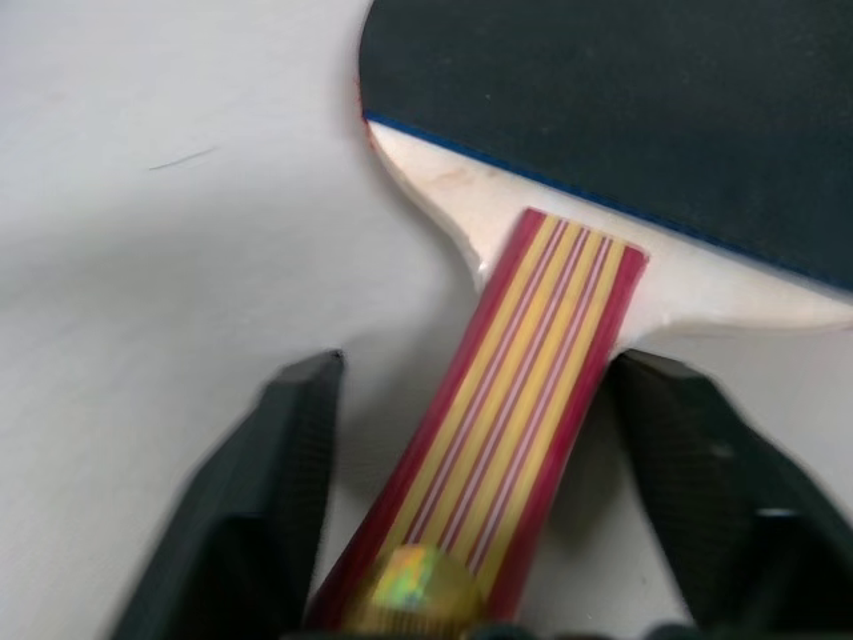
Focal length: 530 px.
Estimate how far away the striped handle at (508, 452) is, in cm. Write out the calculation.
Physical size: about 2.3 cm
Edges: (429, 410), (557, 479)
Apparent size = sqrt((557 - 429)^2 + (479 - 410)^2) = 145 px
Distance from the camera = focal length * physical size / apparent size = 530 * 2.3 / 145 = 8.4 cm
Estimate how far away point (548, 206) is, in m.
0.11
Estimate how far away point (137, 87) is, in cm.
14.5
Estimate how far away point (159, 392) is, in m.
0.11
